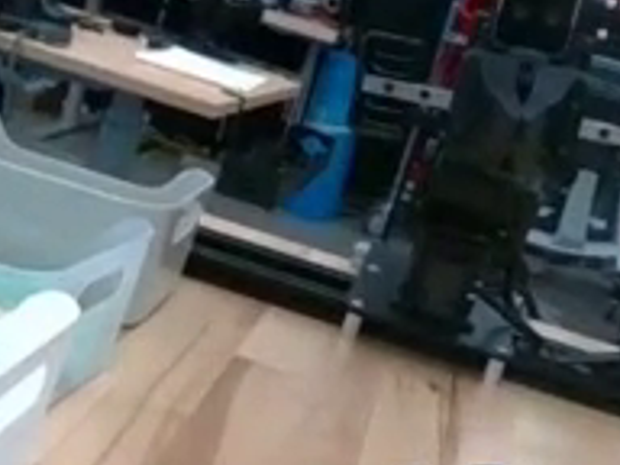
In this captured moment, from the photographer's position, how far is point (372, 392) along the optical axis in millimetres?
664

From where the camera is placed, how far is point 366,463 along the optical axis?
564mm

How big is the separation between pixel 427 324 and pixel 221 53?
6.928 ft

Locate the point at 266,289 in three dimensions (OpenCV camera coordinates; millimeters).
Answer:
(-31, 43, 778)

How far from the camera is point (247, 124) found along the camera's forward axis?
2.507 metres

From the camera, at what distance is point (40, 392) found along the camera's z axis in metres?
0.421

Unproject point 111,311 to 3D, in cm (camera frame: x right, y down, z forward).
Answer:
(-10.5, 4.3, 56.2)

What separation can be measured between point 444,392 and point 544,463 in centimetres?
9.3

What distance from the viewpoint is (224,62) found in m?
2.611

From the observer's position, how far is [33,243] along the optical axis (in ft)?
2.036

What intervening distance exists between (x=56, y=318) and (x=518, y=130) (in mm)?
286

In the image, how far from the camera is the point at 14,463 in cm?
42.5

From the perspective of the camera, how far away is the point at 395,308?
0.762m

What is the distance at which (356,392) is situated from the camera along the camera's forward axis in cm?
65.7

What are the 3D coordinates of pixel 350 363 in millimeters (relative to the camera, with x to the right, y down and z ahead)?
(28, 89, 703)
